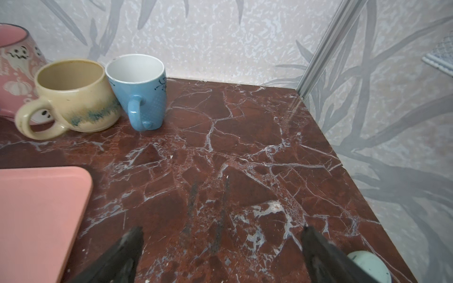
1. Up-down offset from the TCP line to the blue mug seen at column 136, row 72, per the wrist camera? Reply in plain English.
Shift 6.5 cm up to line up.
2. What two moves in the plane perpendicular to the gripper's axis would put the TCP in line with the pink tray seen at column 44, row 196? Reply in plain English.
It's 22.8 cm left and 6.5 cm down.
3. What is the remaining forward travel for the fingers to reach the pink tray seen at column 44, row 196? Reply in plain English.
9.8 cm in the pointing direction.
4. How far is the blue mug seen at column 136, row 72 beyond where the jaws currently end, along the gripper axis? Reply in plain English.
Approximately 23.7 cm.
